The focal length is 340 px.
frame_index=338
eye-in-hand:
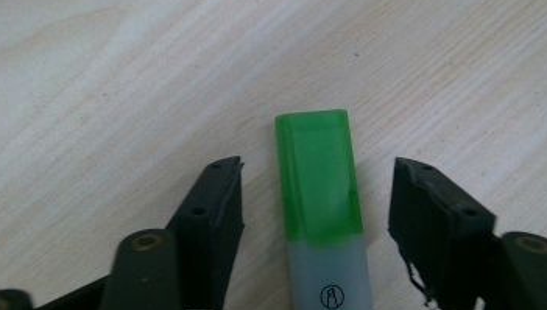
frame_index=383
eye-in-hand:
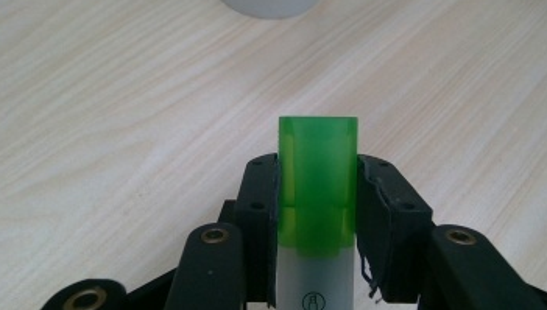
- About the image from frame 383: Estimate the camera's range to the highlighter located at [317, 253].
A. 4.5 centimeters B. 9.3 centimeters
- B
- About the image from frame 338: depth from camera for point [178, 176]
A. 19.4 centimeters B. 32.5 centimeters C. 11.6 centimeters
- C
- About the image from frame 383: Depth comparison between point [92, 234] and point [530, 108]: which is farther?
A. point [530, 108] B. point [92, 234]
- A
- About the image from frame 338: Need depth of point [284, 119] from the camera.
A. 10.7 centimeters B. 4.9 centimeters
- A
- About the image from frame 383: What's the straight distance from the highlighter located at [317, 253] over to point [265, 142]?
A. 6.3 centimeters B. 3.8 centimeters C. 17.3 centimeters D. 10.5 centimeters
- D
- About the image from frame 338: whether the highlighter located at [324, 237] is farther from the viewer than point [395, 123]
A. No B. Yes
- A
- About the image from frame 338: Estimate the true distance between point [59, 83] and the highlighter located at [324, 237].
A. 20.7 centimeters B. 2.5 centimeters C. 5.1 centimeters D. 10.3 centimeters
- D
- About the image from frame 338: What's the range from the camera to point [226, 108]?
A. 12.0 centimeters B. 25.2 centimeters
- A
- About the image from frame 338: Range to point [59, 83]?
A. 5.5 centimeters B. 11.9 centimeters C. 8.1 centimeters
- B
